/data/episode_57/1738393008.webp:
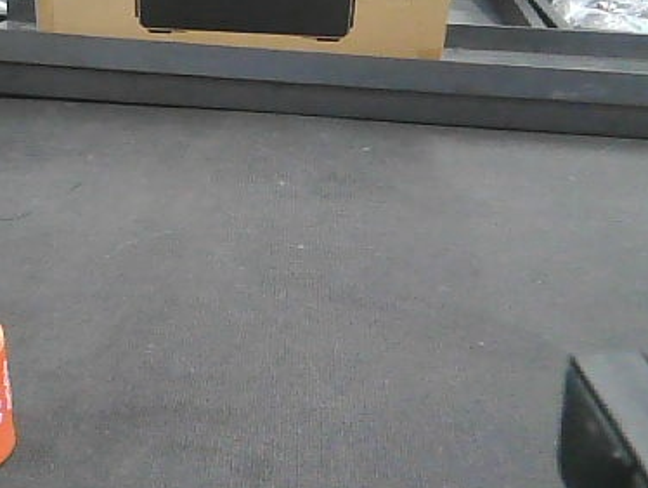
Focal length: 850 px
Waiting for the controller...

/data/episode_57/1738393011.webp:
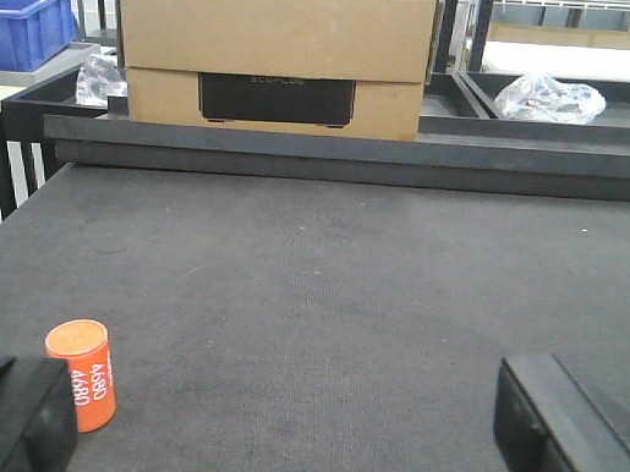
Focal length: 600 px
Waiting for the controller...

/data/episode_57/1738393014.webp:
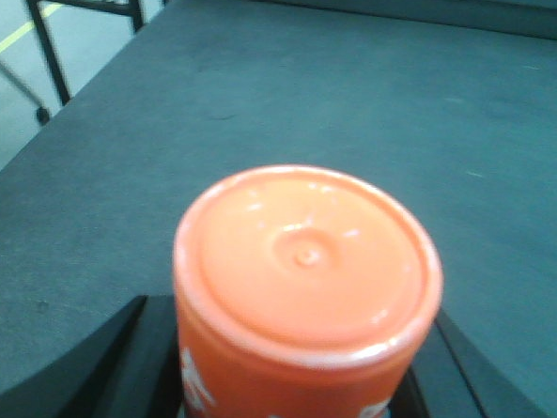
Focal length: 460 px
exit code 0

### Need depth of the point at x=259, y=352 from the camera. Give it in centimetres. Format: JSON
{"result_cm": 7}

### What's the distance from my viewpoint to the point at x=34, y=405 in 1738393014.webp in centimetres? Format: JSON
{"result_cm": 7}

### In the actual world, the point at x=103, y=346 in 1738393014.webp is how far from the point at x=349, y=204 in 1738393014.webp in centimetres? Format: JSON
{"result_cm": 5}

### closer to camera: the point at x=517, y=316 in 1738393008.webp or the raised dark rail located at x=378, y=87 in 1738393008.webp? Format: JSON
{"result": "point at x=517, y=316 in 1738393008.webp"}

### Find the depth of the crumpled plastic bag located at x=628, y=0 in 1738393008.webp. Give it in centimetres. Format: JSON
{"result_cm": 119}

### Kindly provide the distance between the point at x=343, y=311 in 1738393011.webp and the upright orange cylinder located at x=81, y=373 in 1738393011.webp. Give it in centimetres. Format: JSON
{"result_cm": 28}

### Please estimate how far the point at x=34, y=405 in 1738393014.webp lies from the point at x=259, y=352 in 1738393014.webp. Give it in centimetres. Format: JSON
{"result_cm": 3}

